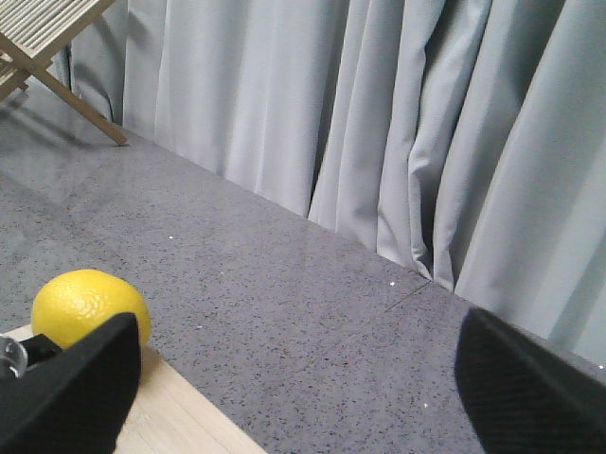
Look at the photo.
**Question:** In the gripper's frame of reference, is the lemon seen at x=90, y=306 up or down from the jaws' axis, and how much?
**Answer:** 8.6 cm down

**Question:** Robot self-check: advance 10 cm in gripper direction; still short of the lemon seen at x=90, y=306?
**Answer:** Yes

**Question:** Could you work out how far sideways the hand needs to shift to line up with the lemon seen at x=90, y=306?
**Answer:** 13.5 cm to the left

